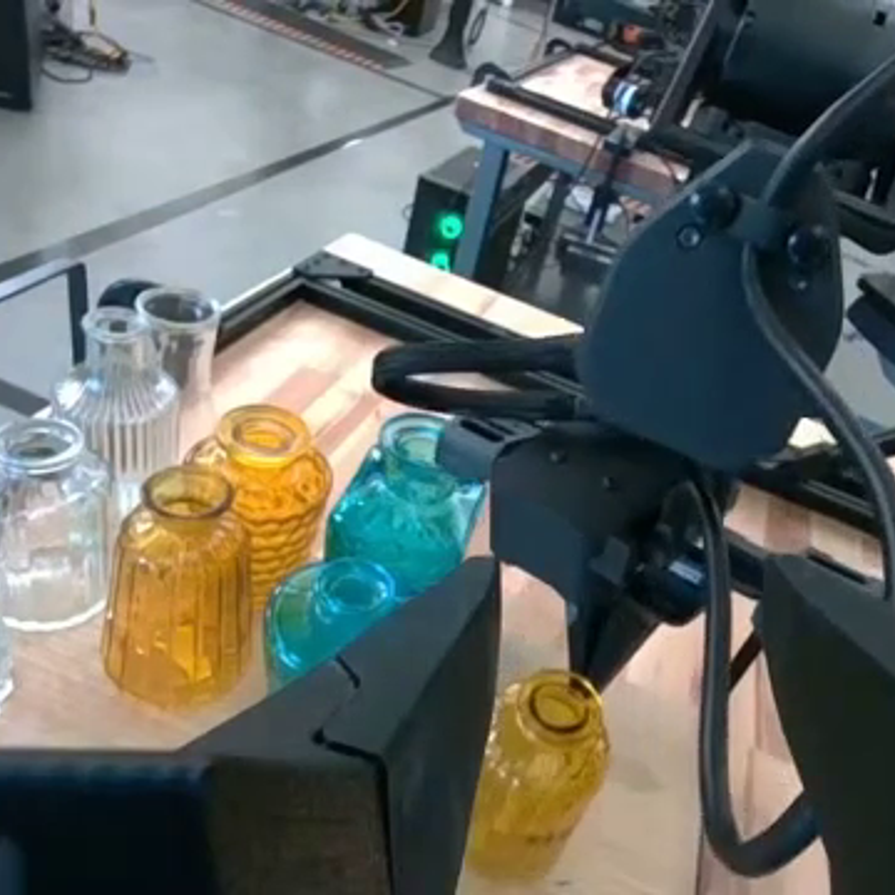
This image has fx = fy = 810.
> If the teal vase near (401, 523) were moved to the other side of the amber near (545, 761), which way would it travel in the picture, right or left?
right
> If a scanner read this picture from top to bottom, which of the teal vase near (401, 523) or the amber would get scanned last?
the amber
> Which direction, left or right in the image, do you nudge the amber to move it farther from the teal vase near (401, 523)?
right
> Viewed upside down, would the amber look lower in the photo than the teal vase near (401, 523)?
no
